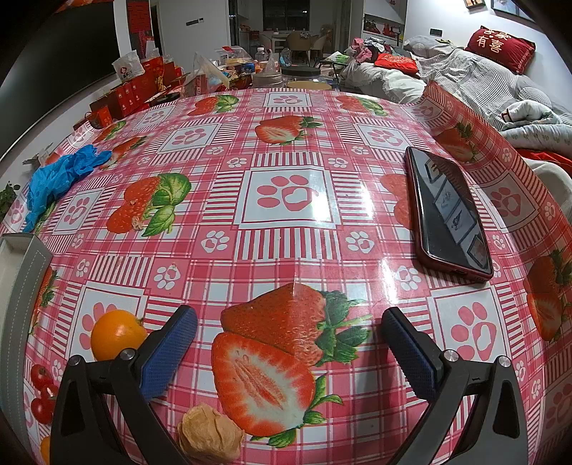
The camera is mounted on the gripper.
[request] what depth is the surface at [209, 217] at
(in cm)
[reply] ~15.6 cm.
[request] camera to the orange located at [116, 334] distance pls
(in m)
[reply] ~0.082 m.
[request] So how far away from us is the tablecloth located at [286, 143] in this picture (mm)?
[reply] ~219 mm.
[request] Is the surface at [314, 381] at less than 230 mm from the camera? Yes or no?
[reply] Yes.
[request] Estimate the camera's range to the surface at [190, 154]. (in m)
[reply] ~0.213 m.
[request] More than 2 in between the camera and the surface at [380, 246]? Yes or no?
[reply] Yes.
